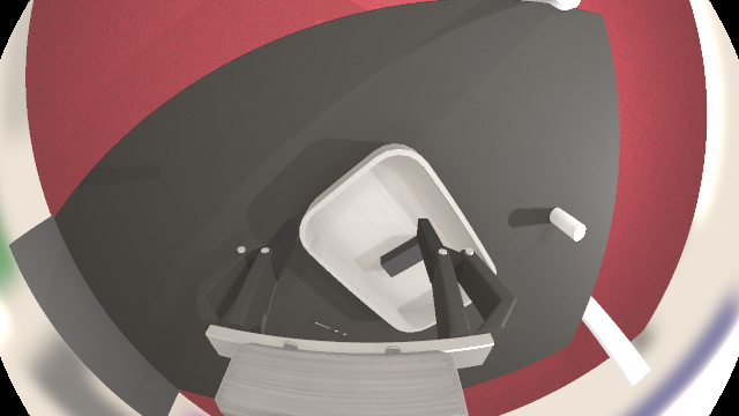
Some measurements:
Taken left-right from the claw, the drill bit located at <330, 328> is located 2.5 inches left.
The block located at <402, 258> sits 13.0 inches from the camera.
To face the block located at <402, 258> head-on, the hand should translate 2.1 inches right and 4.5 inches down.
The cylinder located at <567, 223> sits 13.1 inches from the gripper's fingertips.
